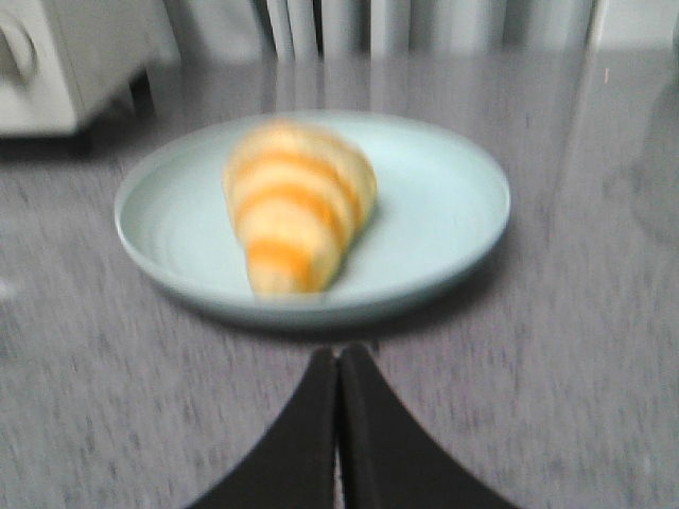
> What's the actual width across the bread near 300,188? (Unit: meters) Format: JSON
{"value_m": 0.076}
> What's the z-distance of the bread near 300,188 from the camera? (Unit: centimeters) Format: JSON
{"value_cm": 24.5}
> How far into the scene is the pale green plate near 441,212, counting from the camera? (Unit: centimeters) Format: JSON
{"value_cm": 29.5}
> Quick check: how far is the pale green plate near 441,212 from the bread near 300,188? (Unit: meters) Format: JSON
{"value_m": 0.091}
